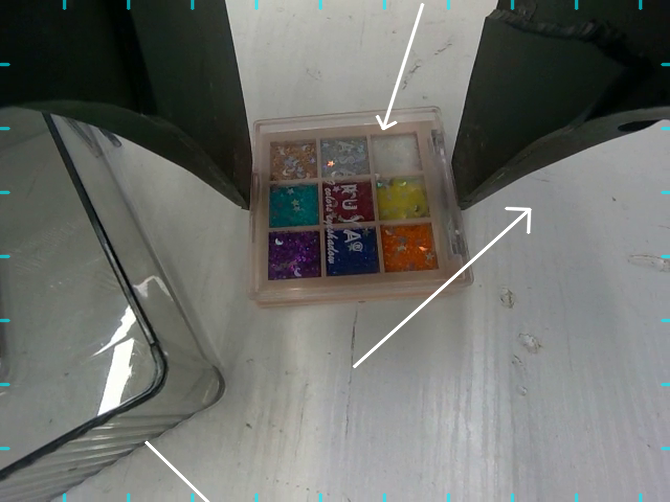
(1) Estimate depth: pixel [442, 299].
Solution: roughly 135 millimetres
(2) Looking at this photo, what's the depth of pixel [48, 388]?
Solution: roughly 128 millimetres
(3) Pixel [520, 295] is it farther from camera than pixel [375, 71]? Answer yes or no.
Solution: no
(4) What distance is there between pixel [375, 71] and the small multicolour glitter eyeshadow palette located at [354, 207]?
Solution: roughly 70 millimetres
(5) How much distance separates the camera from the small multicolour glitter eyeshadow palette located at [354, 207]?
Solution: roughly 146 millimetres
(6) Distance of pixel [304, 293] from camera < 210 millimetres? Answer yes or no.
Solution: yes
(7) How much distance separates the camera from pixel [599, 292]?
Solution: roughly 134 millimetres
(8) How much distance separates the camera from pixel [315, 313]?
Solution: roughly 135 millimetres
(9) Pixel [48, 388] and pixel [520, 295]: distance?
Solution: roughly 155 millimetres
